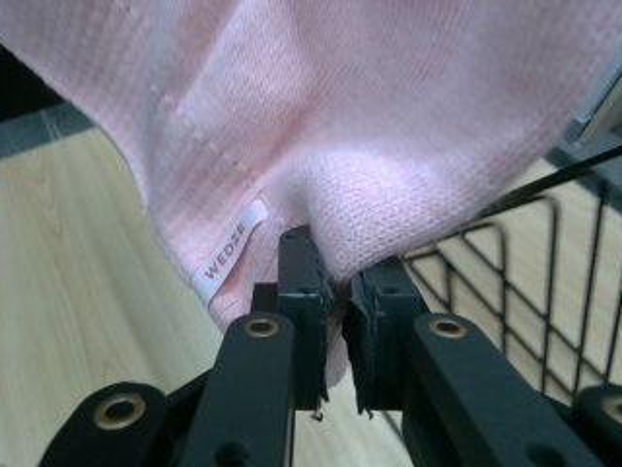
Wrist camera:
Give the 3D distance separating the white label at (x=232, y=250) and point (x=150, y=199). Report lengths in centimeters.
3.7
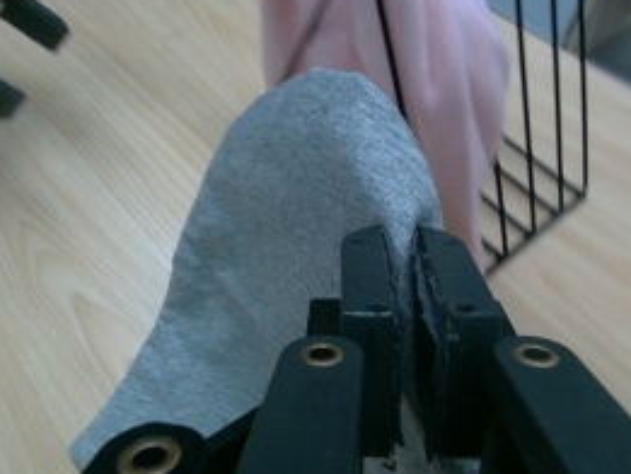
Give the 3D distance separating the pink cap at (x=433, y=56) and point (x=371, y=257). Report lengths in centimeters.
14.8
